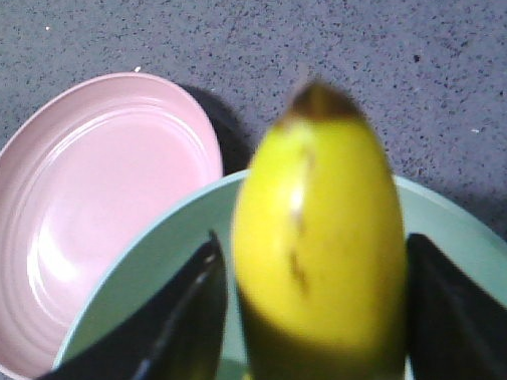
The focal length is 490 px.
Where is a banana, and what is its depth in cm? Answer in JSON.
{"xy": [320, 252], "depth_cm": 9.1}
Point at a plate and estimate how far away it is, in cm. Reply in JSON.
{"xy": [112, 151], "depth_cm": 34.7}
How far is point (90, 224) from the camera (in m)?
0.330
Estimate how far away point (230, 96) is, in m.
0.337
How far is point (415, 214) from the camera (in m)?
0.180
